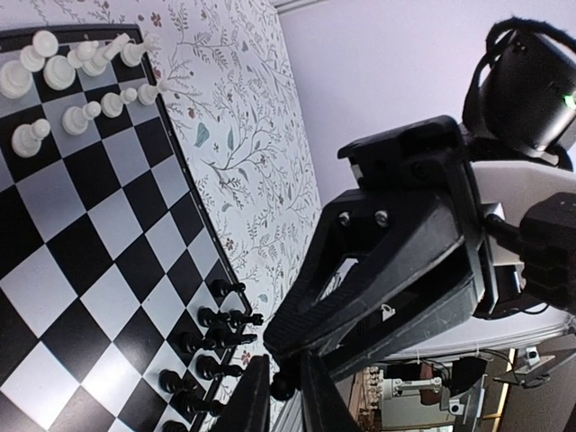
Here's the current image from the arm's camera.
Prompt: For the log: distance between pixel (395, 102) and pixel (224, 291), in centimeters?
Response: 63.1cm

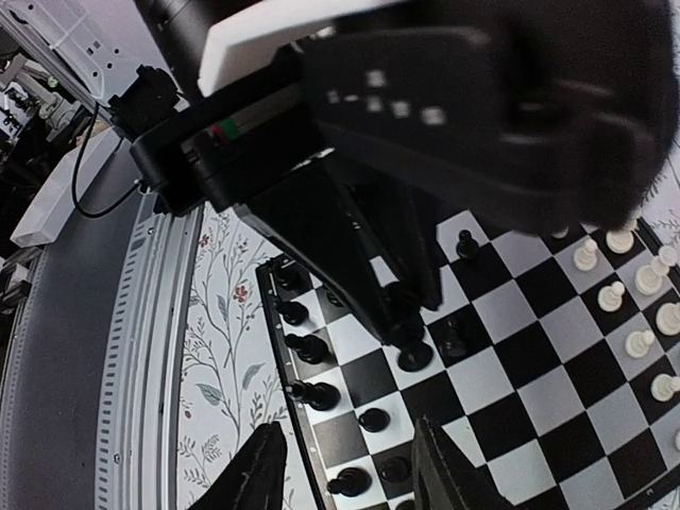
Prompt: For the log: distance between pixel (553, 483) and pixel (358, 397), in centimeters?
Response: 13.3cm

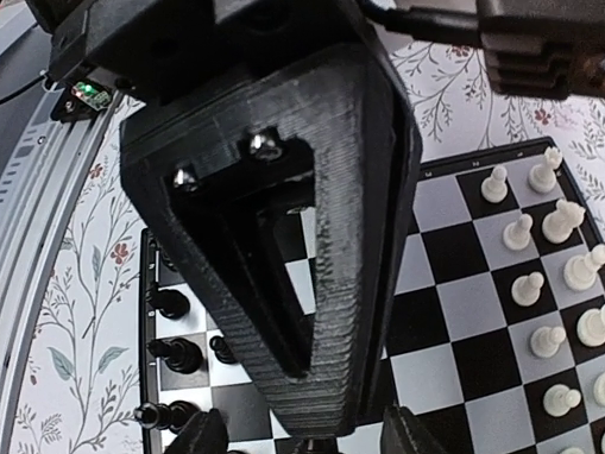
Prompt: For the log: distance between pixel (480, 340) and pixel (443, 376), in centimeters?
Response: 2.6cm

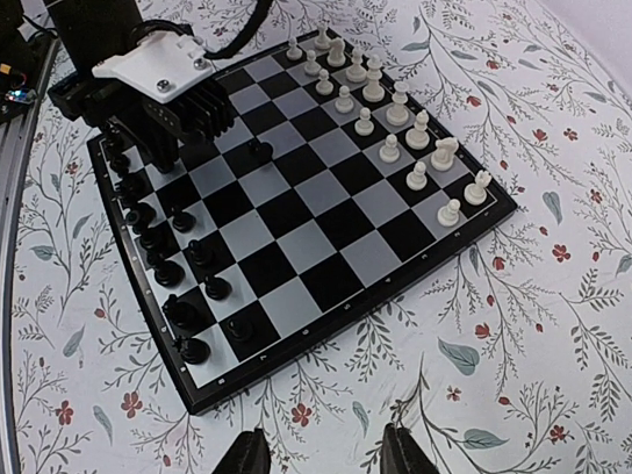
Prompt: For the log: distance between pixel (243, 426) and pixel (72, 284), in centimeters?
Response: 18.7cm

